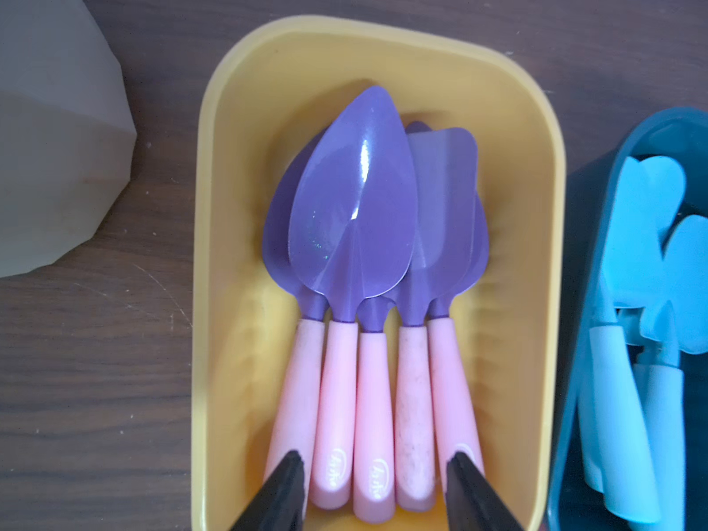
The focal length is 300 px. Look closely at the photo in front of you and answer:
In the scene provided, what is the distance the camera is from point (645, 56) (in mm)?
224

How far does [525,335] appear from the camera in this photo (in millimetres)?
150

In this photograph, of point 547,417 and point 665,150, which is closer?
point 547,417

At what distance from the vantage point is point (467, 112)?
16.2 centimetres

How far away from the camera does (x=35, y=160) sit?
0.117m

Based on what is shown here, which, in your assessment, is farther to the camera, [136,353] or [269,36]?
[136,353]

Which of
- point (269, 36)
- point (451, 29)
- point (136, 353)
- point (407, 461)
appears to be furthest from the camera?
point (451, 29)

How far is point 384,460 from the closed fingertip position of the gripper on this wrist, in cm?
8.3

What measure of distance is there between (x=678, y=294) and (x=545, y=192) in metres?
0.143

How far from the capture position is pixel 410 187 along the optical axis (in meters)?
0.157

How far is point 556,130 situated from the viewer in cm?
13.6

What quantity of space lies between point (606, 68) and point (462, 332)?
0.219 meters

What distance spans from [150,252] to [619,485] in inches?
11.95

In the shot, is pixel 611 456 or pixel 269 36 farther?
pixel 611 456

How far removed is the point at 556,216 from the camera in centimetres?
13.5

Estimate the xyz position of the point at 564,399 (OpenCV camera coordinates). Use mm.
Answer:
(105, 62, 139)

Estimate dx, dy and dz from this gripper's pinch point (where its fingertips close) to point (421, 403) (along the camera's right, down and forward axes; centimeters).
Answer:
(3.3, 2.0, 7.3)

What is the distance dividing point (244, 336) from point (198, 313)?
1.82 inches

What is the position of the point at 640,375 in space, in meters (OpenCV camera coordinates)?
(0.196, 0.070, 0.188)

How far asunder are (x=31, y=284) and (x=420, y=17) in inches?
11.22

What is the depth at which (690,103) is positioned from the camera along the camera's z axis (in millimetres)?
225

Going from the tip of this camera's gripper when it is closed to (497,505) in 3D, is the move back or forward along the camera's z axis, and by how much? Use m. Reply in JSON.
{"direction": "back", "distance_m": 0.029}

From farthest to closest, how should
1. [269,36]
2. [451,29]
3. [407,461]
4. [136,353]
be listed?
[451,29], [136,353], [407,461], [269,36]

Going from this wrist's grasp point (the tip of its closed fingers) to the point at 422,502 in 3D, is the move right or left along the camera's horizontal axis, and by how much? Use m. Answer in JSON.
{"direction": "right", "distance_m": 0.032}

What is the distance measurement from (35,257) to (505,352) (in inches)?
9.86

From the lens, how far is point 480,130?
16.9 centimetres

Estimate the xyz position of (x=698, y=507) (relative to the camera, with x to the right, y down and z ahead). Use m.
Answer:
(0.239, 0.156, 0.184)
